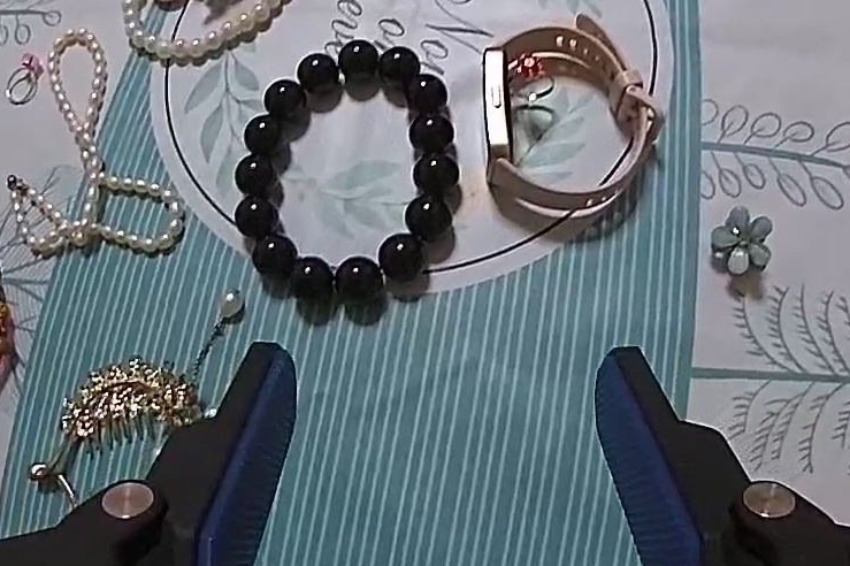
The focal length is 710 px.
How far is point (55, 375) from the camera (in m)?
0.226
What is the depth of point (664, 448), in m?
0.090
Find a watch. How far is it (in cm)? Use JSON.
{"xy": [567, 134], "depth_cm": 24.8}
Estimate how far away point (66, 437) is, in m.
0.216
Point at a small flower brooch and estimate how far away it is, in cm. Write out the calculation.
Location: (743, 237)
Opposite edges: (738, 279), (741, 207)
Size in pixels = √((741 − 738)² + (279 − 207)²) = 72 px
Real size ≈ 2.3 cm
Depth = focal length × real size ÷ size in pixels = 710 × 2.3 ÷ 72 = 22.7 cm
